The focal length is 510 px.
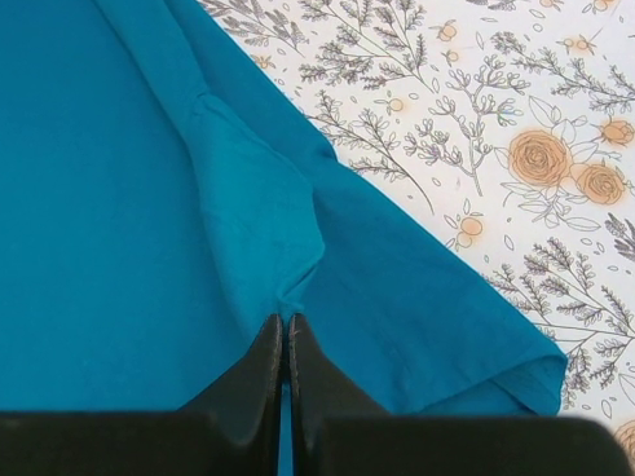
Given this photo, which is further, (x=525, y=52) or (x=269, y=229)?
(x=525, y=52)

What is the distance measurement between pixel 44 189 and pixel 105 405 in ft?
0.47

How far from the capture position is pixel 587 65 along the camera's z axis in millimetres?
352

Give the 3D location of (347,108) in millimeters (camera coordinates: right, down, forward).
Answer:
(19, -85, 338)

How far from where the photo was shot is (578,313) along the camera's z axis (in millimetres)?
301

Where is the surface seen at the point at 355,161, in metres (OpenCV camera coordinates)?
(0.023, -0.049, 0.327)

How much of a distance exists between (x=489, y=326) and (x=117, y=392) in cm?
21.0

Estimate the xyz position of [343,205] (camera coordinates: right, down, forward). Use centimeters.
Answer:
(1.5, -1.9, 30.1)

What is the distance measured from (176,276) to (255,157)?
8.5cm

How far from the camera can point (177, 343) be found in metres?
0.29

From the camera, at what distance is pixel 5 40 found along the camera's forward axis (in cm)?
34.6

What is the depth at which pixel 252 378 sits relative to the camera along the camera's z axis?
9.4 centimetres

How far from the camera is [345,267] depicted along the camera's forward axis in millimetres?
297

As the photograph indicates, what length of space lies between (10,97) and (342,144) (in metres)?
0.22

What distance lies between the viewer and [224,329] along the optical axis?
0.949 ft

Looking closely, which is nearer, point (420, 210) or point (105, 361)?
point (105, 361)

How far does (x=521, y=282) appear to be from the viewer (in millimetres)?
306

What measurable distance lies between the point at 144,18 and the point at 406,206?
0.21 m

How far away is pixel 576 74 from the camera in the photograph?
350 mm

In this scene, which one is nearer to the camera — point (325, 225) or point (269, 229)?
point (269, 229)

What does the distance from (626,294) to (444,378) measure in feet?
0.41
